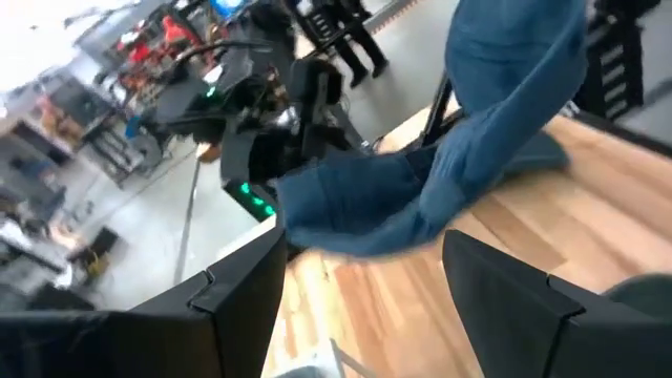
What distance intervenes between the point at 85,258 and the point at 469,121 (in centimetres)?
434.2

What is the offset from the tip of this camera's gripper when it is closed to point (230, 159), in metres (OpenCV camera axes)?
(-0.107, -0.048, 0.196)

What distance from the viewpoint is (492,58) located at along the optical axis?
161 mm

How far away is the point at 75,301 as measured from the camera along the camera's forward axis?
291.0 centimetres

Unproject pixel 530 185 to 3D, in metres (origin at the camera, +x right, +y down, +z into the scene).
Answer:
(0.304, -0.010, 0.534)

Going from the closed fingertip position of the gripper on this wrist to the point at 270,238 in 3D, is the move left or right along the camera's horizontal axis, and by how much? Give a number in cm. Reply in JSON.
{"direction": "left", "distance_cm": 3.0}

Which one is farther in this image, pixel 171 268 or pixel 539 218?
pixel 171 268

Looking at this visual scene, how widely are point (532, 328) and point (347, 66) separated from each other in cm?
328.4

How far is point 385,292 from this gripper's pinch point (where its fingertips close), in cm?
45.9

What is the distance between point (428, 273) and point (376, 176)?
348 millimetres

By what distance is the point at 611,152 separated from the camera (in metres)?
0.528

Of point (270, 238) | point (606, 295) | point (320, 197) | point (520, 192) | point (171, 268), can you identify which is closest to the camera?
point (270, 238)

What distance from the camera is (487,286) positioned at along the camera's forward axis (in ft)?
0.261

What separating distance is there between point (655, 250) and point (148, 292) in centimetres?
308.2

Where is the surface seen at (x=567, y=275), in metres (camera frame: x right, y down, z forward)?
(0.281, 0.103, 0.412)

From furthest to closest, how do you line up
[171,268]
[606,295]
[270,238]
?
[171,268] > [606,295] > [270,238]

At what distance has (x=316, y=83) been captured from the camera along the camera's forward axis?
32.4cm

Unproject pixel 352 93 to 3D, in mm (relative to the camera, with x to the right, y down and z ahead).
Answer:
(125, -876, 3048)

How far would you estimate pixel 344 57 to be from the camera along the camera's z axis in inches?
120.08

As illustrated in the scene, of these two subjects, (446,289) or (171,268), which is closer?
(446,289)

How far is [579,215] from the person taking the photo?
1.553 ft

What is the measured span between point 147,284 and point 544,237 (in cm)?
308.6

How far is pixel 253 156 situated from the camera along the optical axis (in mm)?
306

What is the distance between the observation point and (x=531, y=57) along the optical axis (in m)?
0.147

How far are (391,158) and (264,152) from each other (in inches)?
5.41

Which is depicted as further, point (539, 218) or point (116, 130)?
point (116, 130)

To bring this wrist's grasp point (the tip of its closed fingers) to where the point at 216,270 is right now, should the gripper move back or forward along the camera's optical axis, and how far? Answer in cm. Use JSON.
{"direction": "back", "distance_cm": 3.3}
